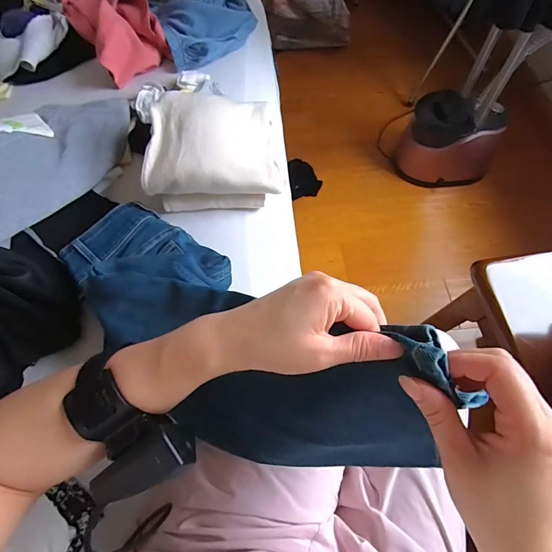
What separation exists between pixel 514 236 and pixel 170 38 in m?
1.124

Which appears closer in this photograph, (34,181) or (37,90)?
(34,181)

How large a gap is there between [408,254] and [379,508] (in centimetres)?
79.0

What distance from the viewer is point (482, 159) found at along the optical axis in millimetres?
1079

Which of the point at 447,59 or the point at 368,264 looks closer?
the point at 368,264

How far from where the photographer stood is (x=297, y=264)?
0.718 metres

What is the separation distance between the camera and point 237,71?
0.763m

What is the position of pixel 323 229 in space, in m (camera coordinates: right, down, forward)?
(0.158, -0.156, 1.131)

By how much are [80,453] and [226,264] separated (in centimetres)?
33.6

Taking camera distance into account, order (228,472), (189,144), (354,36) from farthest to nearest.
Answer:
1. (354,36)
2. (189,144)
3. (228,472)

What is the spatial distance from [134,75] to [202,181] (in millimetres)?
425

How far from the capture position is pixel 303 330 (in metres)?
0.209

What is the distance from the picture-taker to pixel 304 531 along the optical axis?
1.195 ft

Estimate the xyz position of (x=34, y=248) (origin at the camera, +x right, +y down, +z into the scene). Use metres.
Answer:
(-0.365, -0.042, 0.508)

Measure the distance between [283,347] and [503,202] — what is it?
1.203 metres

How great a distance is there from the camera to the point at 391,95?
4.569 ft

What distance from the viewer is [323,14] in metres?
1.414

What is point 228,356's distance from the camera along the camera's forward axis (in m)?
0.218

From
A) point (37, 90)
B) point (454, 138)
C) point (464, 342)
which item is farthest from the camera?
point (454, 138)

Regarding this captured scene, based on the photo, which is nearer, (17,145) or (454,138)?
(17,145)

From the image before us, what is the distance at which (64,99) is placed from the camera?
838 millimetres

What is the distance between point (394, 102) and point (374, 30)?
0.631 metres

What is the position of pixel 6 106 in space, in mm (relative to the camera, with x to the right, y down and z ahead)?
(-621, -391, 777)
